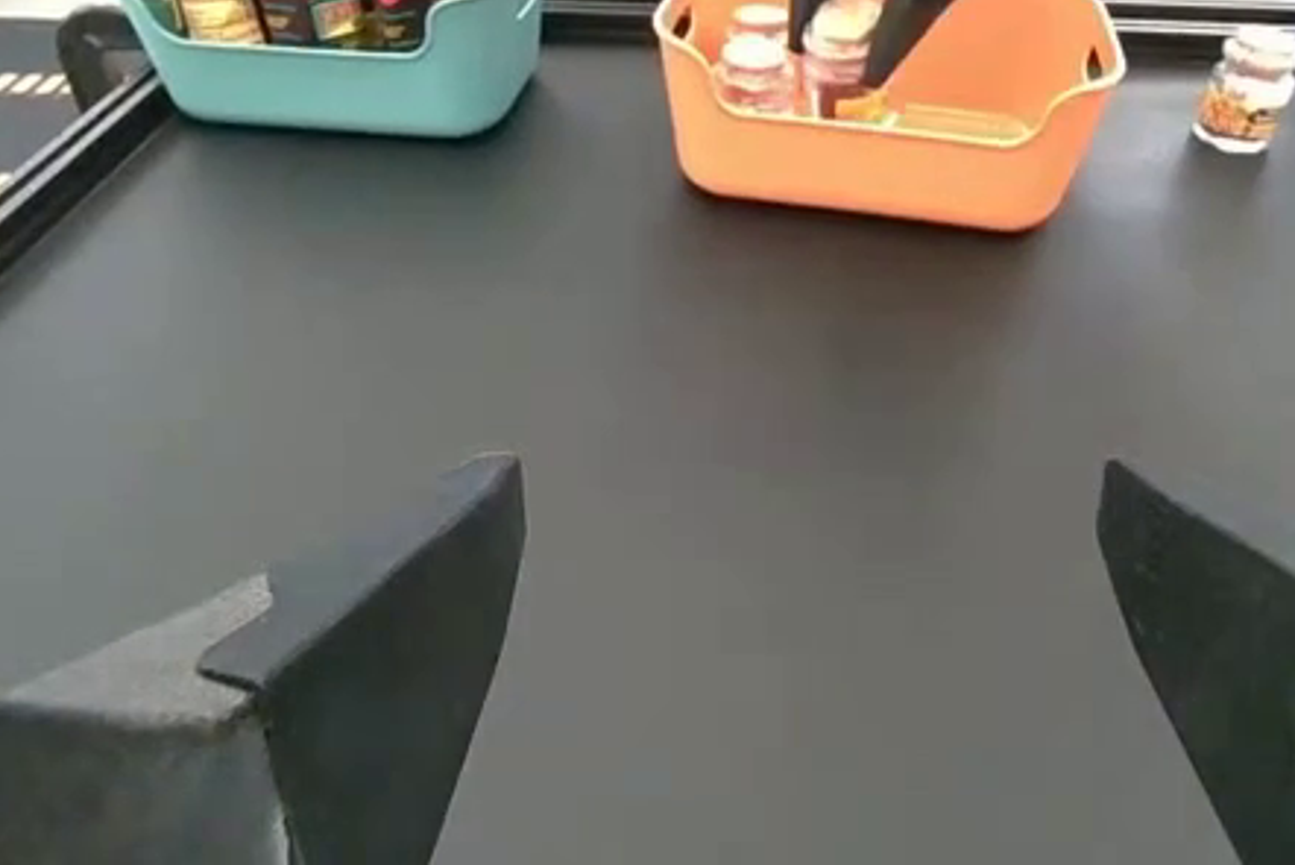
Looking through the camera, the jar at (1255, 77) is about 49.8 cm away.
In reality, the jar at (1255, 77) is 3.9 cm wide.
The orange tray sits 51.7 cm from the camera.
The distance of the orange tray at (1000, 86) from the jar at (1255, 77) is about 13.1 cm.
